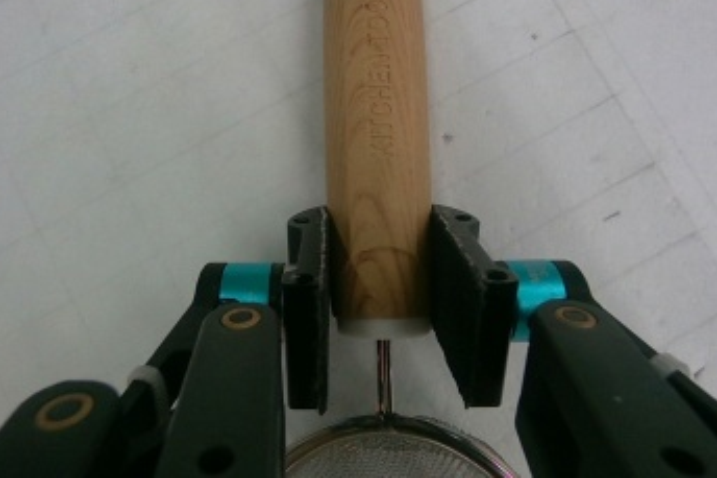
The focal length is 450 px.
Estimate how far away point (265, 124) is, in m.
0.112
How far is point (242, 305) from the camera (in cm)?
6.6
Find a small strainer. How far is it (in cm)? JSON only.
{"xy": [384, 443], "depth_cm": 8.6}
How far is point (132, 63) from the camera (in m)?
0.114
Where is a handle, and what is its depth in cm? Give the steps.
Pixel: (376, 57)
Opposite edges: (328, 158), (428, 155)
Size in pixels = √((428 - 328)² + (158 - 155)²) = 100 px
Physical size ≈ 1.9 cm
Depth = focal length · physical size / size in pixels = 450 · 1.9 / 100 = 8.6 cm
